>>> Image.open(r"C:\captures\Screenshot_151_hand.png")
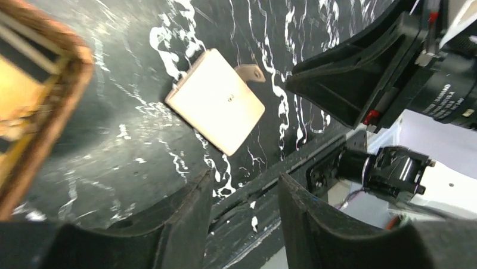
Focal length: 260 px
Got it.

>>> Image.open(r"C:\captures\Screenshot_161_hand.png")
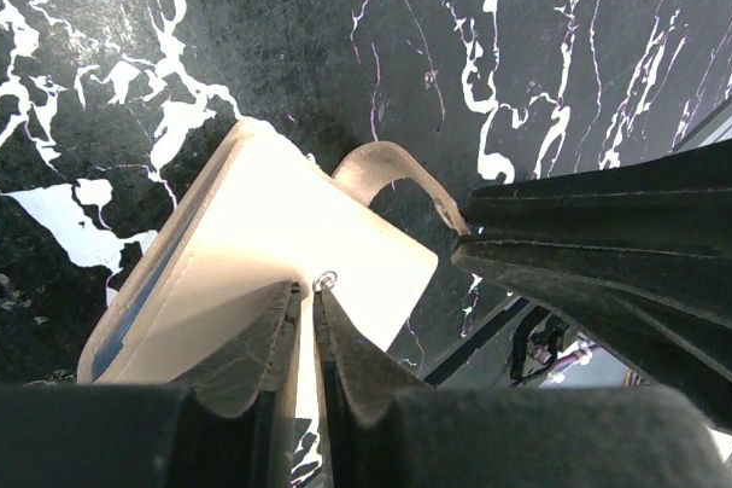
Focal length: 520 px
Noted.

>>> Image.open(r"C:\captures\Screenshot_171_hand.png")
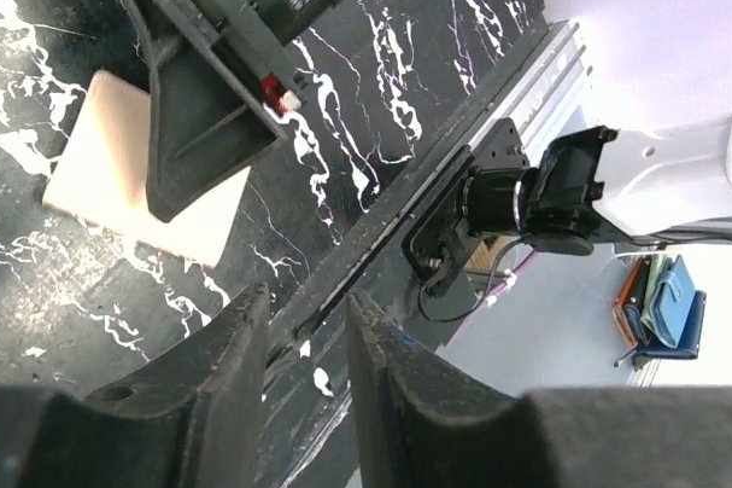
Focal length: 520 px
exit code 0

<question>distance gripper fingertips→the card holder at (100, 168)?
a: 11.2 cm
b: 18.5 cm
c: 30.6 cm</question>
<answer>b</answer>
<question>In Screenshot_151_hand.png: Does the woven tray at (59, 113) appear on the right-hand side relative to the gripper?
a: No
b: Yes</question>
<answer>a</answer>
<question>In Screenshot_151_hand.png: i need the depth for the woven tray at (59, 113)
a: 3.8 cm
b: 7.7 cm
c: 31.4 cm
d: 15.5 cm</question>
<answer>d</answer>
